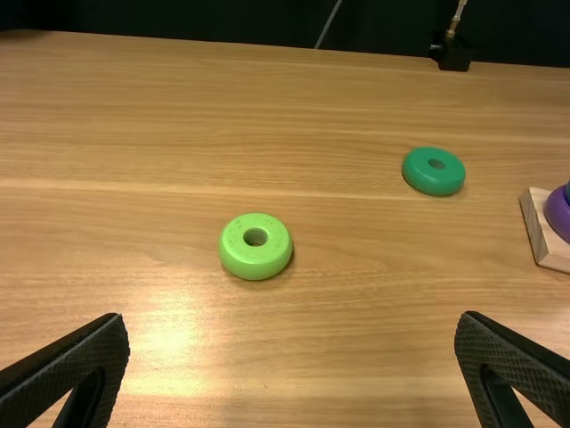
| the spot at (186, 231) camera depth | 269 millimetres |
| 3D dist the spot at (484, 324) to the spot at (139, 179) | 296 millimetres |
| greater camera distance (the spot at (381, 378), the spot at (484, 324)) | the spot at (381, 378) |
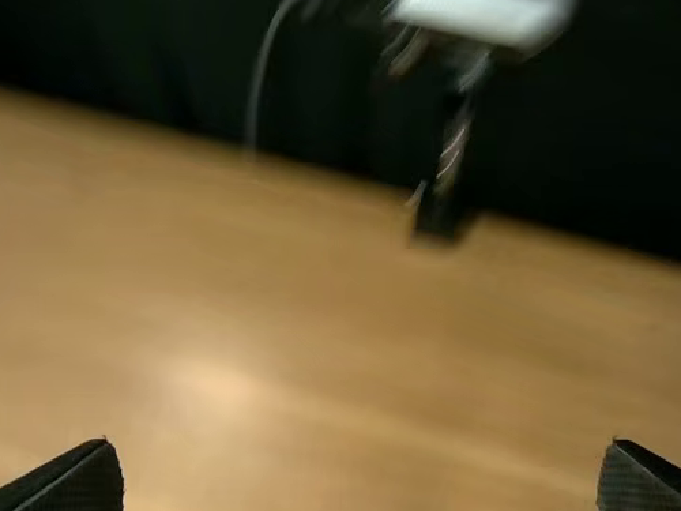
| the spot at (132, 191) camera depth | 541 millimetres |
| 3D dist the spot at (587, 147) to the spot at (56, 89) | 601 millimetres |
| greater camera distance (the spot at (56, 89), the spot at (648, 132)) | the spot at (56, 89) |
